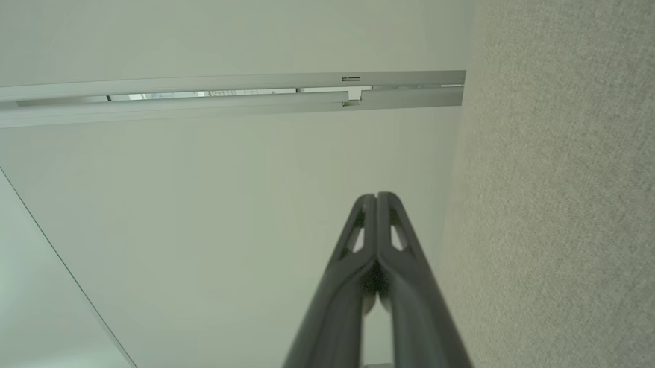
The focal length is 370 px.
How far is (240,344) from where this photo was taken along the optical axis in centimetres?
106.1

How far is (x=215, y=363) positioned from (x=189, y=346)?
0.107 m

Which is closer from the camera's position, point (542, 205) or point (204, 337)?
point (542, 205)

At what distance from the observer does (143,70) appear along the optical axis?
66.6 cm

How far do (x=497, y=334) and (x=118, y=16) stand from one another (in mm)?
706

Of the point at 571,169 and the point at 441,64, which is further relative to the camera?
the point at 441,64

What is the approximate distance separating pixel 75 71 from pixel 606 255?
80.2 cm

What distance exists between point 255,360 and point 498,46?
42.98 inches

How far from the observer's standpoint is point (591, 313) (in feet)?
0.596

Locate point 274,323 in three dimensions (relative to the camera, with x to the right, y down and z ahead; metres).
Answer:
(-0.139, 0.377, 1.013)

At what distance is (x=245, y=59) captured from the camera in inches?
25.59

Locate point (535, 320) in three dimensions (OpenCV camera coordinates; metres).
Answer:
(0.142, 0.094, 0.238)

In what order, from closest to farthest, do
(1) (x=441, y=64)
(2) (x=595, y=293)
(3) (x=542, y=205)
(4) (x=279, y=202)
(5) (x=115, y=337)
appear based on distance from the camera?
1. (2) (x=595, y=293)
2. (3) (x=542, y=205)
3. (1) (x=441, y=64)
4. (4) (x=279, y=202)
5. (5) (x=115, y=337)

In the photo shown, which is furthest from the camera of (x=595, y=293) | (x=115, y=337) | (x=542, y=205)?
(x=115, y=337)

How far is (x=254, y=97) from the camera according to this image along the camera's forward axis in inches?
26.51

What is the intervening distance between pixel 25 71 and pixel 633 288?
2.905 ft

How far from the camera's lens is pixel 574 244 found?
19.3 centimetres

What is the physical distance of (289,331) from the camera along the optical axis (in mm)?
1049

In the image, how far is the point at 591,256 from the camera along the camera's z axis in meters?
0.179

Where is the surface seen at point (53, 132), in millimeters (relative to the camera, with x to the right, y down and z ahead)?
(-507, -95, 717)

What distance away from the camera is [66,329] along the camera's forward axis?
3.304 feet

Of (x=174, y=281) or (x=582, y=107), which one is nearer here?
(x=582, y=107)

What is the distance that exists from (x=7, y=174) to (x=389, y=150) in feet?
2.485
